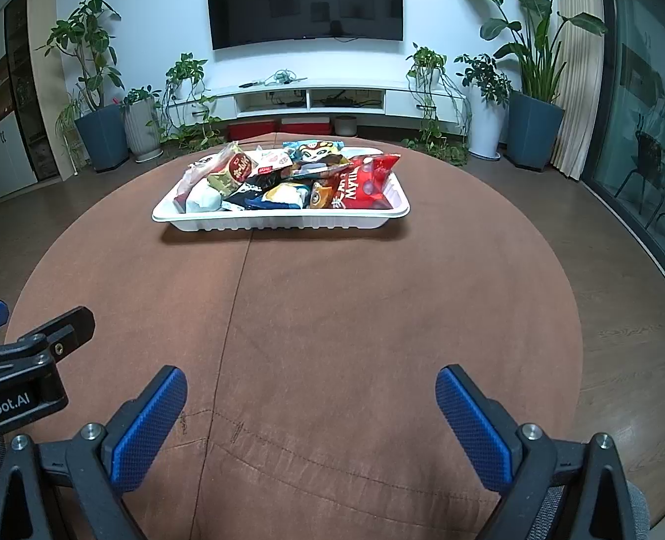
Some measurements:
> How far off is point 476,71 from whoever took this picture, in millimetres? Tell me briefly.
The camera sees point 476,71 at a depth of 1536 millimetres.
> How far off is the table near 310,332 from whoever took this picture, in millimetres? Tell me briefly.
The camera sees the table near 310,332 at a depth of 206 millimetres.
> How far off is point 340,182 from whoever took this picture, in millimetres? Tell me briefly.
The camera sees point 340,182 at a depth of 315 millimetres.
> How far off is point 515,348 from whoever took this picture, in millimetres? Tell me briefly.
The camera sees point 515,348 at a depth of 191 millimetres.
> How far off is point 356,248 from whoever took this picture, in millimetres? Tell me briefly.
The camera sees point 356,248 at a depth of 281 millimetres.
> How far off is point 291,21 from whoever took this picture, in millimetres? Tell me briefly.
The camera sees point 291,21 at a depth of 1541 millimetres.
